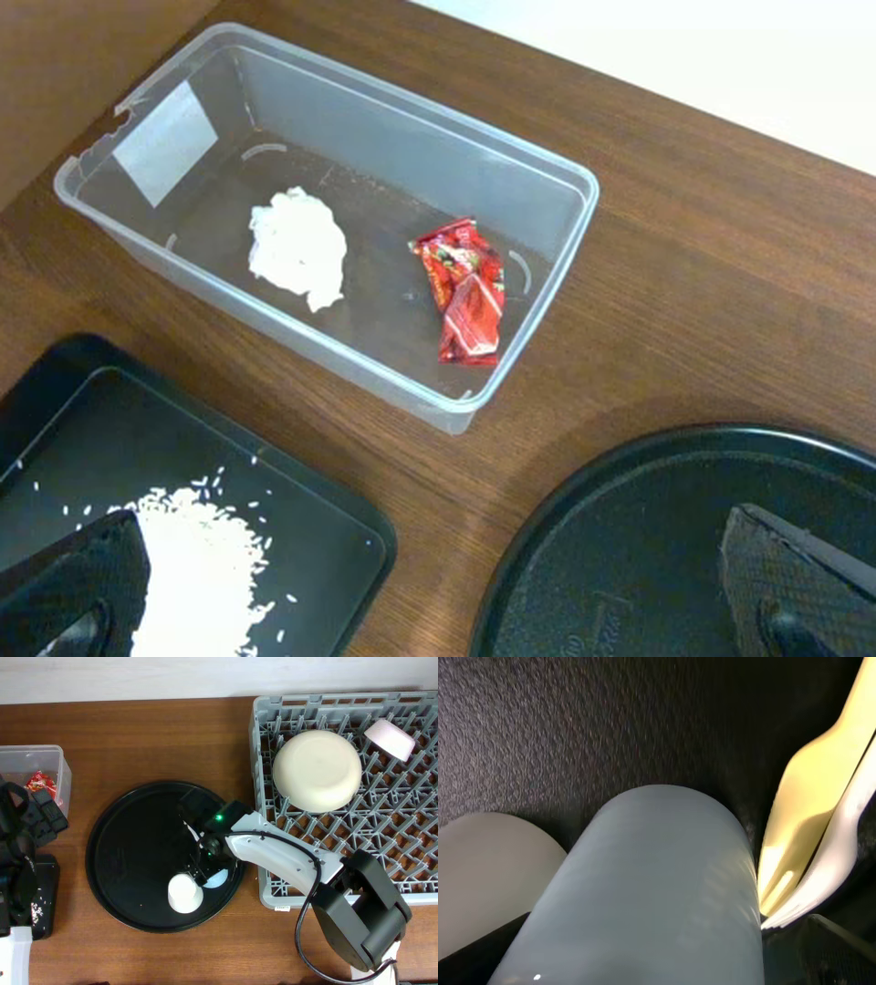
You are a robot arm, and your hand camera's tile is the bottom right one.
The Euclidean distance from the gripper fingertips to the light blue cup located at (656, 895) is 24 mm.
